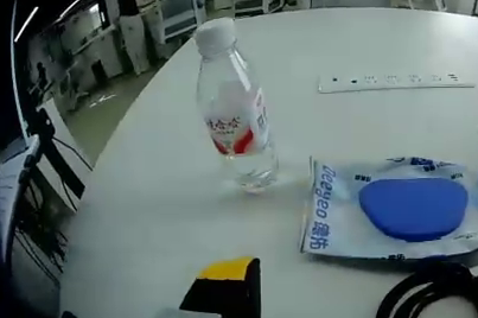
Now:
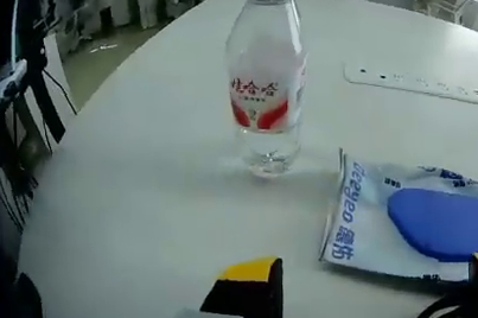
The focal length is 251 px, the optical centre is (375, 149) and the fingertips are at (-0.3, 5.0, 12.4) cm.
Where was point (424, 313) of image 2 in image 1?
[394, 291]
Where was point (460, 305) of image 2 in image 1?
[433, 282]
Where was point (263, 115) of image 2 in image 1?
[237, 143]
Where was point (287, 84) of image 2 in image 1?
[247, 116]
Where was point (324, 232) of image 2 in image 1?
[301, 229]
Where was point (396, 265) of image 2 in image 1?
[368, 249]
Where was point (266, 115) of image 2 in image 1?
[239, 143]
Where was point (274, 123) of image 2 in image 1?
[246, 148]
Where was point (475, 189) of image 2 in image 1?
[446, 170]
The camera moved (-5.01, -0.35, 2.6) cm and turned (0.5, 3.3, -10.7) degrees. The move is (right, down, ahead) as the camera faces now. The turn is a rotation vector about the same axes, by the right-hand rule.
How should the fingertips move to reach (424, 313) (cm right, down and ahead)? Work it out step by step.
Same point in image 1: (394, 291)
Lens distortion: too large to triangulate
Depth ≈ 15.4 cm
Right of the camera ≈ 3.6 cm
Down from the camera ≈ 12.2 cm
Offset = (right, down, depth) - fingertips = (3.6, 12.2, 15.4) - (-0.3, 5.0, 12.4) = (3.9, 7.2, 3.0) cm
Would closing now pinch that exact spot? no
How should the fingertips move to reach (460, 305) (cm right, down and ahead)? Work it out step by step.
Same point in image 1: (433, 282)
Lens distortion: too large to triangulate
Depth ≈ 16.3 cm
Right of the camera ≈ 6.8 cm
Down from the camera ≈ 12.5 cm
Offset = (right, down, depth) - fingertips = (6.8, 12.5, 16.3) - (-0.3, 5.0, 12.4) = (7.1, 7.5, 3.9) cm
Would closing now pinch that exact spot? no
